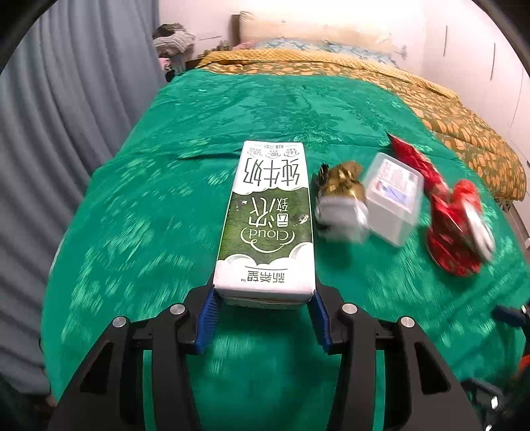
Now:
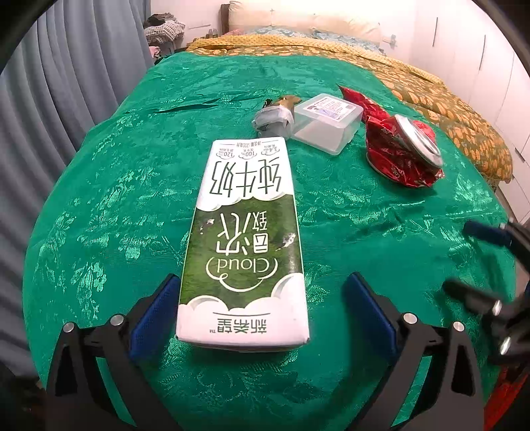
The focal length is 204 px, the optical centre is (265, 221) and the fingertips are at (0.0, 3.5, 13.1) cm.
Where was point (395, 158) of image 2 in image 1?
[453, 247]
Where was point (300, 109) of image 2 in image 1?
[371, 192]
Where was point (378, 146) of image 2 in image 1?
[439, 232]
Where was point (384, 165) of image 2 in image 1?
[443, 256]
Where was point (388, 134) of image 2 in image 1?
[455, 229]
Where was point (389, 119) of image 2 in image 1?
[456, 206]
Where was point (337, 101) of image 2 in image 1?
[397, 167]
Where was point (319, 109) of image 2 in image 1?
[387, 190]
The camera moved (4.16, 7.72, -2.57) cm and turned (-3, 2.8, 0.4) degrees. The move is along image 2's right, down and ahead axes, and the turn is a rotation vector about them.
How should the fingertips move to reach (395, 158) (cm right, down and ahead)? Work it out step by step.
In image 1: (453, 247)
Lens distortion: too large to triangulate
Depth by eye ~ 15.4 cm
Right of the camera ~ 12.1 cm
Down from the camera ~ -5.9 cm
From the fingertips = (right, down, depth) - fingertips = (12.1, -5.9, 15.4) - (0.0, 3.5, 13.1) = (12.1, -9.4, 2.3) cm
Between the fingers? no
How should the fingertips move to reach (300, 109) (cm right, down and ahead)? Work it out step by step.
In image 1: (371, 192)
Lens distortion: too large to triangulate
Depth by eye ~ 17.8 cm
Right of the camera ~ 3.6 cm
Down from the camera ~ -11.2 cm
From the fingertips = (right, down, depth) - fingertips = (3.6, -11.2, 17.8) - (0.0, 3.5, 13.1) = (3.6, -14.7, 4.7) cm
Between the fingers? no
